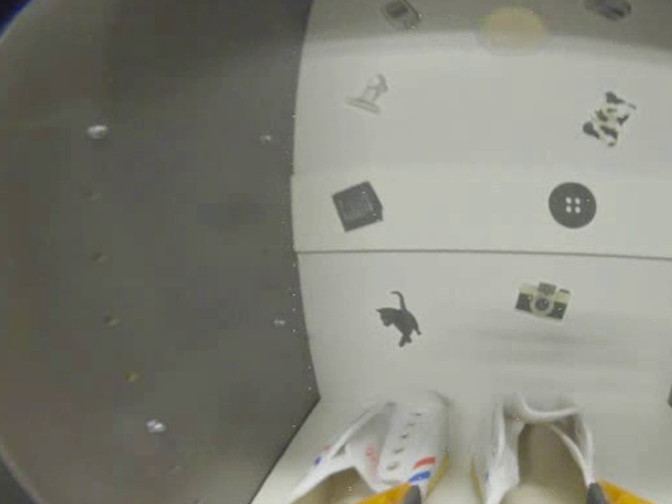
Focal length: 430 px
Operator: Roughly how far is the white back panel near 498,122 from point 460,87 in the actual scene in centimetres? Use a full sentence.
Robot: The estimated distance from point 460,87 to the white back panel near 498,122 is 4.7 cm.
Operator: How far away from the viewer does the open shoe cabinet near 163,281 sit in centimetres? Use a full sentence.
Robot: Relative to the camera, the open shoe cabinet near 163,281 sits at a depth of 22.3 cm.
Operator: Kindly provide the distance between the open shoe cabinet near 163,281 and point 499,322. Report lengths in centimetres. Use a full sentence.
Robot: Measured in 3D, the distance from the open shoe cabinet near 163,281 to point 499,322 is 25.7 cm.
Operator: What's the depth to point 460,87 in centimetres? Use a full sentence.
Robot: Relative to the camera, point 460,87 sits at a depth of 31.5 cm.
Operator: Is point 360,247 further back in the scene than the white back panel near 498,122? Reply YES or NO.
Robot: YES
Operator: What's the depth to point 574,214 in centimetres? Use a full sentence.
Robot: Point 574,214 sits 29.4 cm from the camera.
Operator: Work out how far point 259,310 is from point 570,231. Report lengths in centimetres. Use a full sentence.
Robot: Going straight from point 259,310 to point 570,231 covers 24.6 cm.
